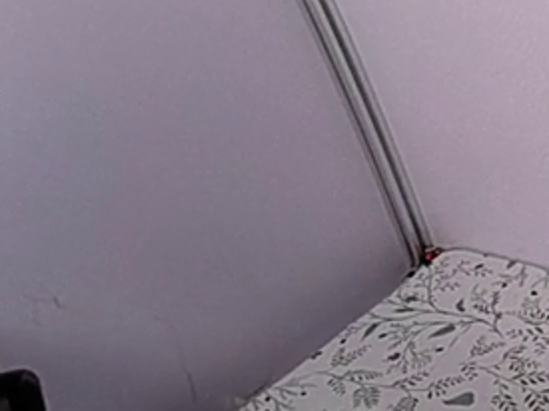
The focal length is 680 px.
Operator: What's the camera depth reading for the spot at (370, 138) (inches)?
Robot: Approximately 34.1 inches
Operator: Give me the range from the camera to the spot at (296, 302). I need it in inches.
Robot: Approximately 33.5 inches
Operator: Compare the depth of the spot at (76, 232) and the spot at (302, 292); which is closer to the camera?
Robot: The spot at (76, 232)
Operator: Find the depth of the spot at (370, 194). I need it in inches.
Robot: Approximately 35.0 inches
